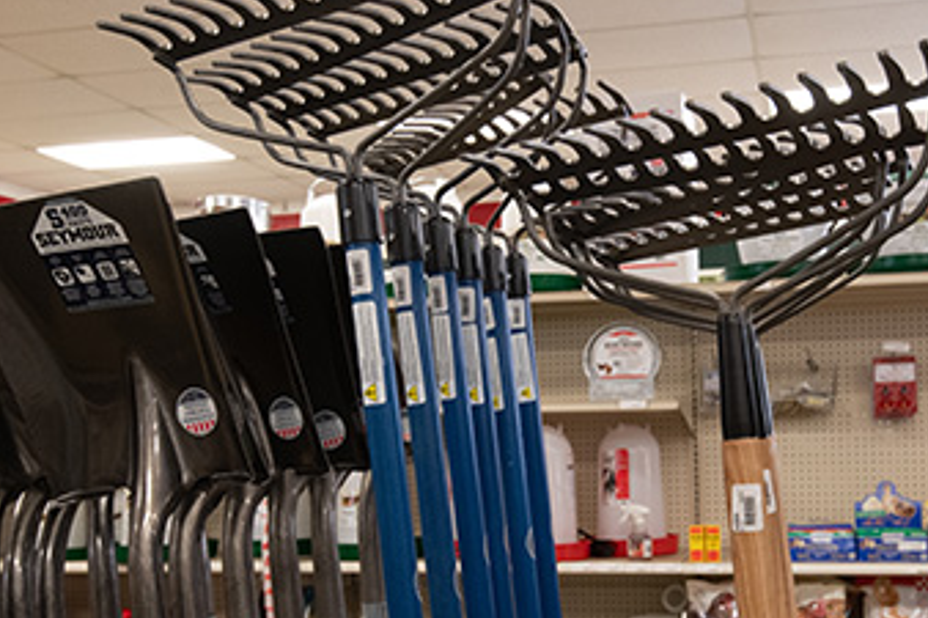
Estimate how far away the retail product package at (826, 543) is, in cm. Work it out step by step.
Opposite edges: (788, 543), (856, 543)
Actual size ≈ 19.7 cm
Apparent size = 856 - 788 = 68 px
Focal length ≈ 1070 px
Depth = focal length · actual size / apparent size = 1070 · 19.7 / 68 = 310.0 cm
